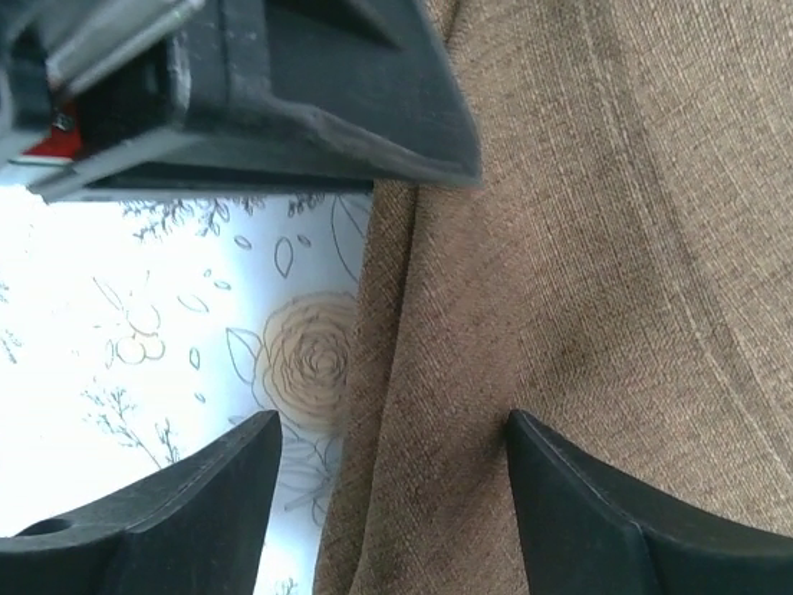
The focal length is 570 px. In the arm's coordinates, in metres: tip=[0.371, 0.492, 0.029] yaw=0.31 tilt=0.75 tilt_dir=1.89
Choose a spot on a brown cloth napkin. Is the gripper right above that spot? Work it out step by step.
Brown cloth napkin: at (641, 283)
Spot straight below the gripper: (391, 423)
Gap right in the image ~ 0.064 m
Gap up in the image ~ 0.037 m
Image right, in the arm's axes = (cos(yaw), sin(yaw)) = (cos(0.31), sin(0.31)) = (0.952, 0.305)
Image up, in the arm's axes = (-sin(yaw), cos(yaw)) = (-0.305, 0.952)
Move = gap right * image right + gap up * image up = 0.064 * (0.952, 0.305) + 0.037 * (-0.305, 0.952) = (0.050, 0.055) m
Goal = tip + move = (0.371, 0.492) + (0.050, 0.055) = (0.421, 0.547) m
Length of the move = sqrt(0.050**2 + 0.055**2) = 0.074 m
Lined up (within 0.02 m)? 0.074 >= 0.02, so no
